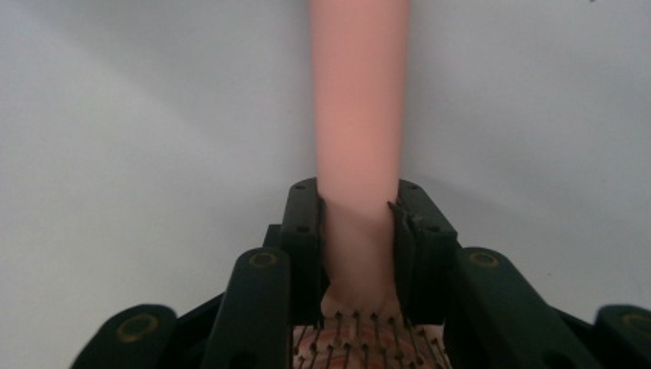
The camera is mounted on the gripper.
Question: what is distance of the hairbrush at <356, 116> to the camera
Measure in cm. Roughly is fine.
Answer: 7 cm.

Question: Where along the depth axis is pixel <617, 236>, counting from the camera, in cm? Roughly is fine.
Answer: 10 cm.

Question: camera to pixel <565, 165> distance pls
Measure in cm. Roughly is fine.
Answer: 10 cm.

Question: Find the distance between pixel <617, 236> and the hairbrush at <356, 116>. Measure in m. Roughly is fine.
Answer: 0.09 m.

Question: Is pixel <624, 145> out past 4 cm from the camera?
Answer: Yep.

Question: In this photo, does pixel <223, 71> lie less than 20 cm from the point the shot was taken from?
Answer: Yep.

